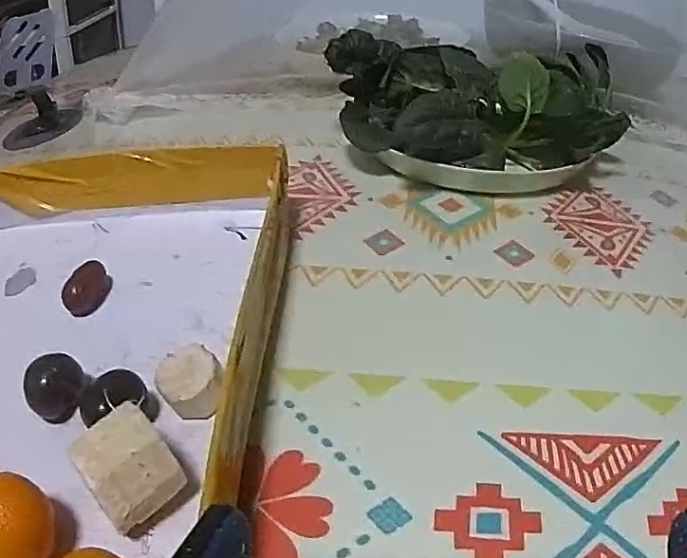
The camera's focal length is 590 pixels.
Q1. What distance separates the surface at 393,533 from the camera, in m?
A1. 0.185 metres

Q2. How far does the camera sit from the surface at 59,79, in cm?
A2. 62.5 centimetres

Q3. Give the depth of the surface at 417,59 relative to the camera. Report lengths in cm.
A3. 37.2 centimetres

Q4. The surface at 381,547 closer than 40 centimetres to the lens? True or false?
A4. true

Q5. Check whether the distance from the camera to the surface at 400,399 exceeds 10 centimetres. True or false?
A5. true

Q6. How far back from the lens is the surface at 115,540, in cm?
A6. 18.2 centimetres

